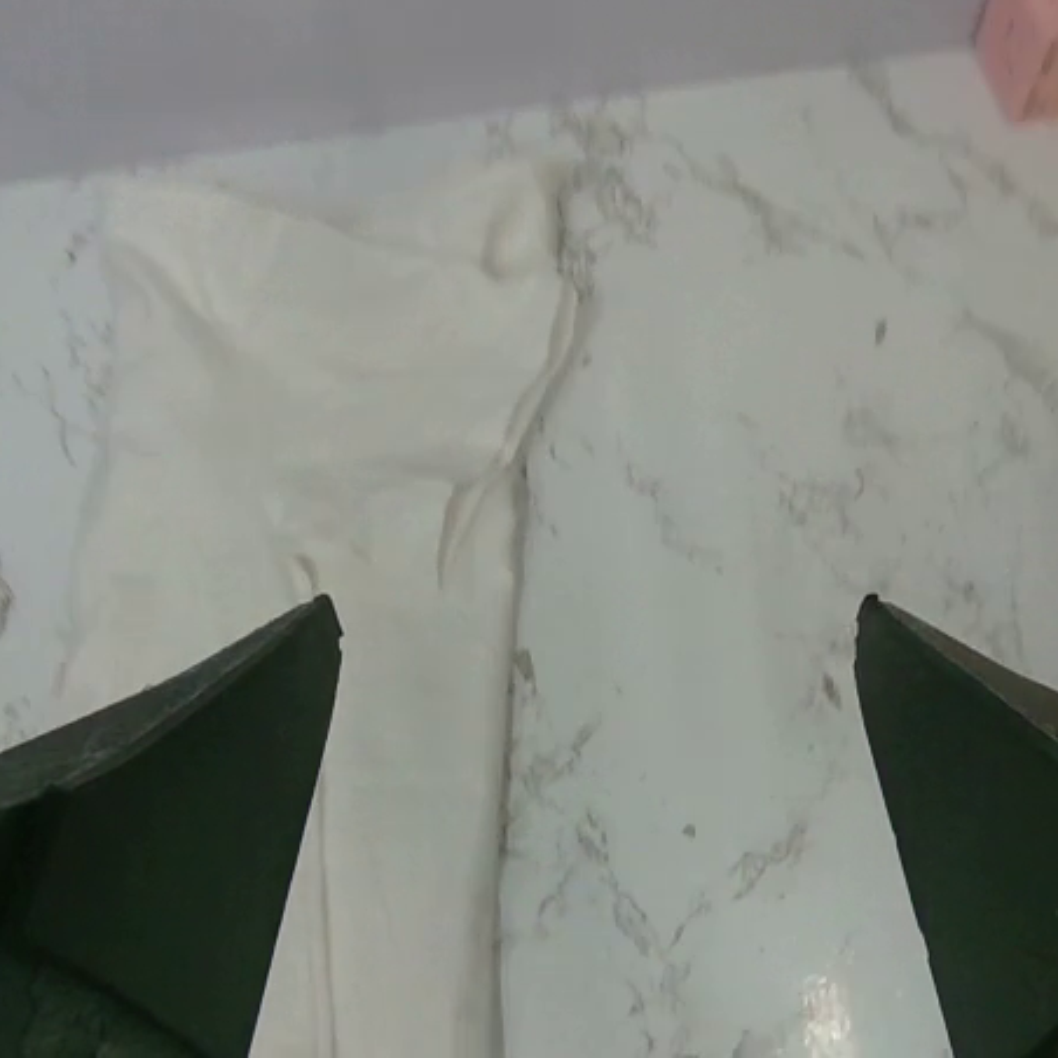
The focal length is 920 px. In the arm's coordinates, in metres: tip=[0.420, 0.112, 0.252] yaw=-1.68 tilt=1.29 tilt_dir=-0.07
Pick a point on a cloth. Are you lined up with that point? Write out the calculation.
Cloth: pixel (333, 380)
Spot straight below the gripper: (670, 796)
Gap right in the image: about -0.157 m
Gap up in the image: about 0.195 m
Image right, in the arm's axes = (cos(yaw), sin(yaw)) = (cos(-1.68), sin(-1.68)) = (-0.109, -0.994)
Image up, in the arm's axes = (-sin(yaw), cos(yaw)) = (0.994, -0.109)
Move = gap right * image right + gap up * image up = -0.157 * (-0.109, -0.994) + 0.195 * (0.994, -0.109) = (0.211, 0.135) m
Target = tip + move = (0.420, 0.112) + (0.211, 0.135) = (0.631, 0.247) m
Distance to move = sqrt(0.211^2 + 0.135^2) = 0.250 m
Lined up (within 0.02 m)? 0.250 >= 0.02, so no
